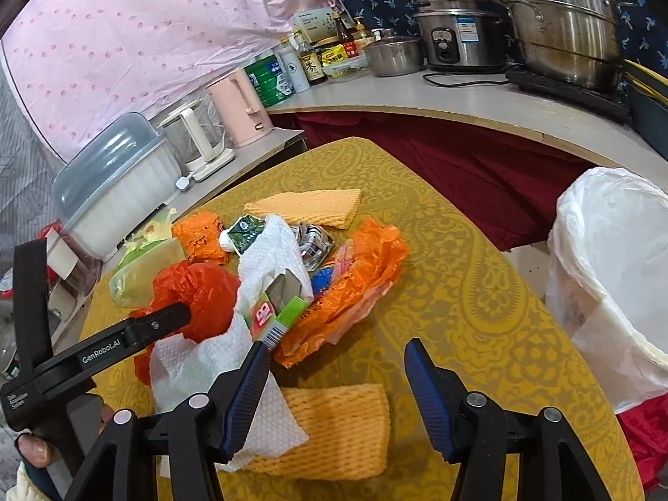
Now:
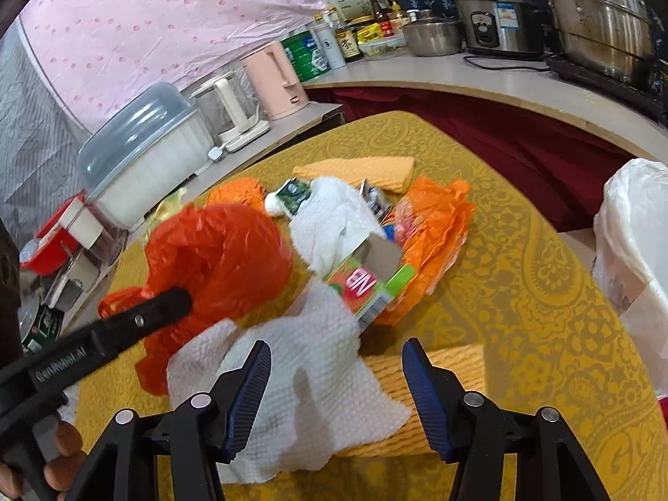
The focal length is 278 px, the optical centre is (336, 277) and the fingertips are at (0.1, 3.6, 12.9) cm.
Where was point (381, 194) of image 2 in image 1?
[321, 233]
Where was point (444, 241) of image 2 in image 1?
[363, 291]
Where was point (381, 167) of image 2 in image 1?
[328, 200]
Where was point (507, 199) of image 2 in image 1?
[451, 225]
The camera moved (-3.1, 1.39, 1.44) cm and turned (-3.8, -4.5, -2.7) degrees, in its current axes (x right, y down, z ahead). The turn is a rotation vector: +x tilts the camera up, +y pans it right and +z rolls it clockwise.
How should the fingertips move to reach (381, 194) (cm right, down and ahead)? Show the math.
Match in image 1: (321, 233)
Lens distortion: small
Corrected for the turn = (321, 233) rotated by (3.8, 4.5, 2.7) degrees = (345, 214)
Parallax in x = 345 - 381 = -36 px
Pixels from centre = 345 - 336 = 9 px
Depth = (focal length * move right - pixels from centre * move ahead) / parallax = (278 * (-3.1) - 9 * 1.44) / (-36) = (-861.8 - 12.96) / (-36) = -874.76 / (-36) = 24.3 cm
Right of the camera ≈ 4.0 cm
Down from the camera ≈ -7.5 cm
From the fingertips = (right, down, depth) - fingertips = (4.0, -7.5, 24.3) - (0.1, 3.6, 12.9) = (3.9, -11.1, 11.4) cm
Between the fingers? no
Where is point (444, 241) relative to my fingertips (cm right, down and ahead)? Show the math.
Match in image 1: (363, 291)
Lens distortion: too large to triangulate
Depth ≈ 18.5 cm
Right of the camera ≈ 7.6 cm
Down from the camera ≈ -2.5 cm
From the fingertips = (right, down, depth) - fingertips = (7.6, -2.5, 18.5) - (0.1, 3.6, 12.9) = (7.5, -6.1, 5.6) cm
Between the fingers? no
